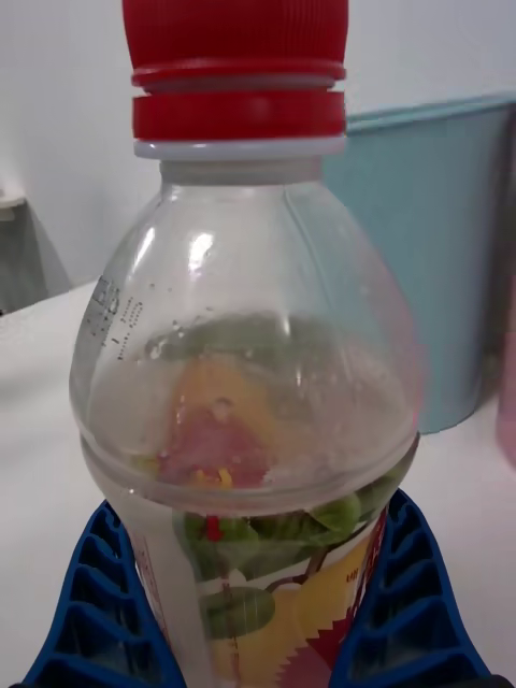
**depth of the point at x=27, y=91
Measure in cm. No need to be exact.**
99 centimeters

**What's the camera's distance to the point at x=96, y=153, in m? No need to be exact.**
0.86 meters

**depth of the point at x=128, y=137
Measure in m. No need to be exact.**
0.74 meters

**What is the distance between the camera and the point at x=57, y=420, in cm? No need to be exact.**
44 centimeters

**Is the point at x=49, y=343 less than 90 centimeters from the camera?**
yep

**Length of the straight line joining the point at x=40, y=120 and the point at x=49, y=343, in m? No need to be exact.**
0.70 meters

